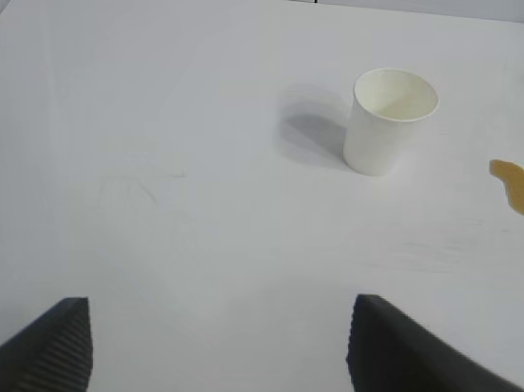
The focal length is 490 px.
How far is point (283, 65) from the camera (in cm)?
57.3
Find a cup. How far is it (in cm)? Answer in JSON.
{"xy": [394, 99], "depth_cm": 46.4}
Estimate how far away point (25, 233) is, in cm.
43.0
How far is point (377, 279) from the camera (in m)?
0.409
